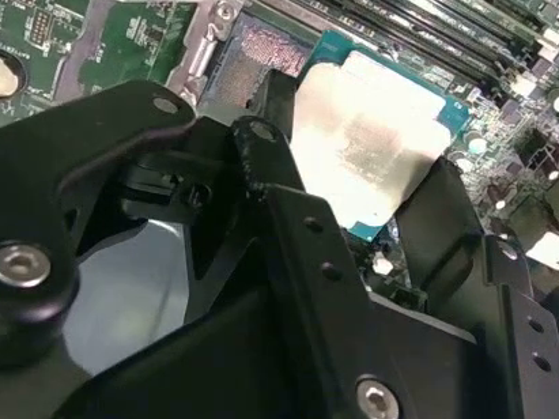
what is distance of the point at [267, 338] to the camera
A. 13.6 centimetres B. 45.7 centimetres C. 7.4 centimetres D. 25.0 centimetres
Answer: C
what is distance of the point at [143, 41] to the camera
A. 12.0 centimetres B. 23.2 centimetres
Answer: B
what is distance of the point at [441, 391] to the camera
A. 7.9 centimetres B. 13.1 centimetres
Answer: A
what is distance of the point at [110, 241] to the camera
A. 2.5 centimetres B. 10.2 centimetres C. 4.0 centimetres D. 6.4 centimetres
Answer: B
